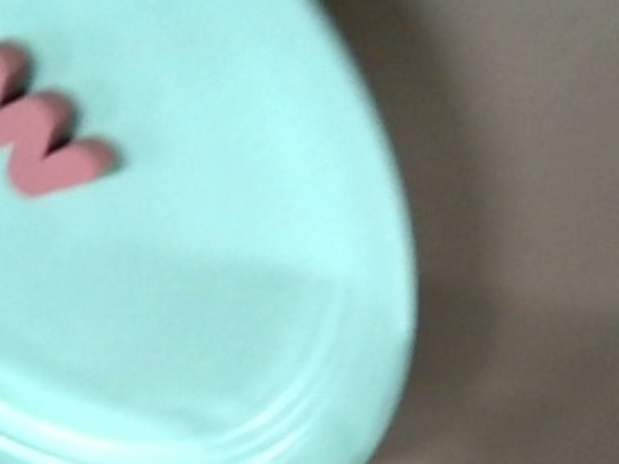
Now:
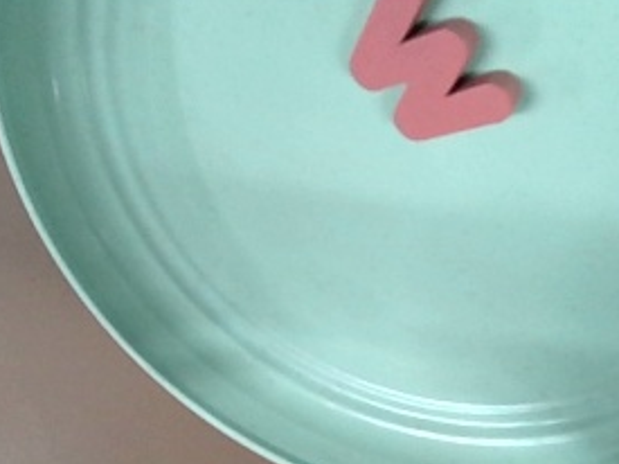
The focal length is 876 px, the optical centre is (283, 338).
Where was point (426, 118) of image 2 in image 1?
[34, 176]
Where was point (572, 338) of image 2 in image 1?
[208, 383]
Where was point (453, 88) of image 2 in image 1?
[49, 151]
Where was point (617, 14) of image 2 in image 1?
[176, 87]
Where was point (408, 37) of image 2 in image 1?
[3, 104]
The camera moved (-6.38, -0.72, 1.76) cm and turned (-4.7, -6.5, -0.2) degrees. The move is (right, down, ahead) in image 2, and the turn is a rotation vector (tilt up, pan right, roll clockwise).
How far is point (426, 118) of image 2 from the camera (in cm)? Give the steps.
Same point in image 1: (34, 176)
Lens distortion: small
With the camera's turn undone = (34, 176) rotated by (4.7, 6.5, 0.2) degrees = (136, 105)
Disparity in x = 136 - 426 = -290 px
Pixels from centre = 136 - 283 = -147 px
Depth = (focal length · move right - pixels from centre · move ahead) / disparity = (876 · (-6.38) - (-147) · 1.76) / (-290) = (-5588.88 - (-258.72)) / (-290) = -5330.16 / (-290) = 18.4 cm
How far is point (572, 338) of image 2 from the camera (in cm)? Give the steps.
Same point in image 1: (208, 383)
Lens distortion: small
With the camera's turn undone = (208, 383) rotated by (4.7, 6.5, 0.2) degrees = (308, 311)
Disparity in x = 308 - 572 = -264 px
Pixels from centre = 308 - 283 = 25 px
Depth = (focal length · move right - pixels from centre · move ahead) / disparity = (876 · (-6.38) - 25 · 1.76) / (-264) = (-5588.88 - 44) / (-264) = -5632.88 / (-264) = 21.3 cm
